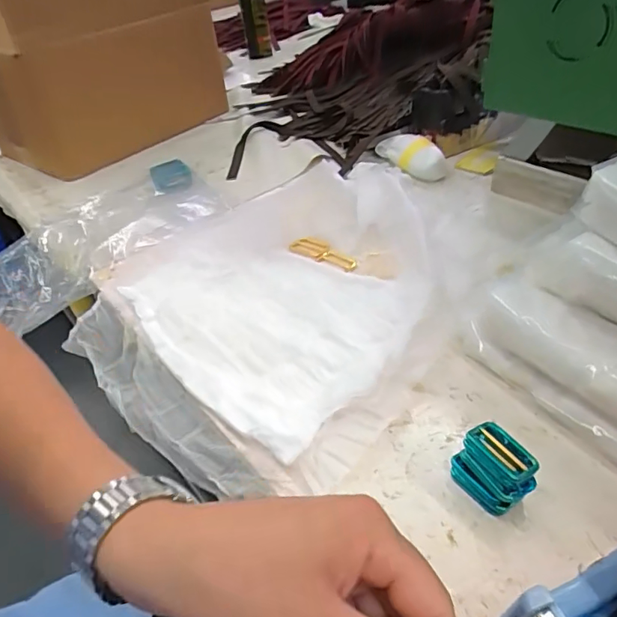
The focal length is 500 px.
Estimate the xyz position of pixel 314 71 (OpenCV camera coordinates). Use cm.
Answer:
(1.3, -49.5, 103.8)

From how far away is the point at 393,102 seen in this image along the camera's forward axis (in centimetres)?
82.3

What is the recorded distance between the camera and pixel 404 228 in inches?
21.78

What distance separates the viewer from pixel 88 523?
0.757ft

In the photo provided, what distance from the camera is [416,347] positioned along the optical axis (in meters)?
0.421

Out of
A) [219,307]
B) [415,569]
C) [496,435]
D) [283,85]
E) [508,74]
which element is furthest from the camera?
[283,85]

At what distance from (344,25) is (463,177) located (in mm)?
574

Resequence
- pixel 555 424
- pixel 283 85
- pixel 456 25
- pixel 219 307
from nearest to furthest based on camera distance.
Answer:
pixel 555 424 < pixel 219 307 < pixel 456 25 < pixel 283 85

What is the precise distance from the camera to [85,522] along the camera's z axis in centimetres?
23.2

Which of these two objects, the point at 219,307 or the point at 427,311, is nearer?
the point at 427,311

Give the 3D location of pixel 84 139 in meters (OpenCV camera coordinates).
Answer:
(-0.659, -0.498, 1.463)

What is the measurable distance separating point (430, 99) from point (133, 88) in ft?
2.725

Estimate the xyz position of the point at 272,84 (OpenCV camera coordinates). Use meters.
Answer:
(-0.080, -0.496, 1.097)

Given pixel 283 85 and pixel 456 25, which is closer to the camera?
pixel 456 25

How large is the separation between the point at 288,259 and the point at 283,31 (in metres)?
1.129

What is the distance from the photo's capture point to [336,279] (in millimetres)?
538

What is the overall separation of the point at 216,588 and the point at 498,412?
26.8 cm

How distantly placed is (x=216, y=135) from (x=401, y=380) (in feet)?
2.162

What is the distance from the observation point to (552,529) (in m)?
0.320

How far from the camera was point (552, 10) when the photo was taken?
0.374 meters

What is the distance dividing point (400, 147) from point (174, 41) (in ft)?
1.928

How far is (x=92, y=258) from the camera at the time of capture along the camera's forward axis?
59.5 cm

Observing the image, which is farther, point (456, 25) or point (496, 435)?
point (456, 25)
